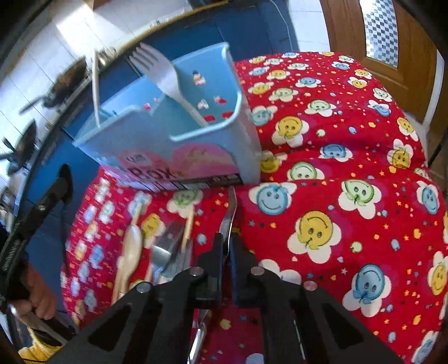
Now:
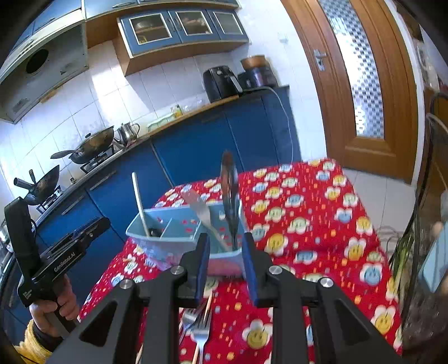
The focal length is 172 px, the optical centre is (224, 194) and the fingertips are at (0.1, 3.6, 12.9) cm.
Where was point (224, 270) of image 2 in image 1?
[208, 167]
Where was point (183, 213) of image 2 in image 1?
[142, 90]
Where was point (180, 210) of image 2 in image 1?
[136, 86]
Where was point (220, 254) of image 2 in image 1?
[193, 132]
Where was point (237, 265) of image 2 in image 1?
[227, 154]
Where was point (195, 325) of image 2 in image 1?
[170, 267]
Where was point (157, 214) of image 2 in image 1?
[113, 106]
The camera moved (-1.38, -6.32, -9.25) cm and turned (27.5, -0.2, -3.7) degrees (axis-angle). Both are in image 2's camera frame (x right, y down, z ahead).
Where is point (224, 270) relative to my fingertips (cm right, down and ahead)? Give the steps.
Same point in image 1: (208, 167)
Lens distortion: too large to triangulate
Estimated depth ≈ 22.5 cm
Right of the camera ≈ 0.1 cm
Down from the camera ≈ 10.6 cm
Offset = (right, down, depth) - fingertips = (0.1, 10.6, 22.5) - (0.1, 3.6, 12.9) = (0.0, 7.0, 9.6) cm
If I closed now, would that point be between the fingertips? no
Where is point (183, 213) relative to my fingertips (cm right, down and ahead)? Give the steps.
Same point in image 1: (142, 90)
Lens distortion: too large to triangulate
Estimated depth ≈ 26.0 cm
Right of the camera = (x - centre x) * depth / focal length = (183 - 224) * 26.0 / 172 = -6.2 cm
Down from the camera = (y - centre y) * depth / focal length = (213 - 194) * 26.0 / 172 = 2.9 cm
Offset = (right, down, depth) - fingertips = (-6.2, 2.9, 26.0) - (0.1, 3.6, 12.9) = (-6.3, -0.7, 13.1) cm
If I closed now, would that point be between the fingertips? no
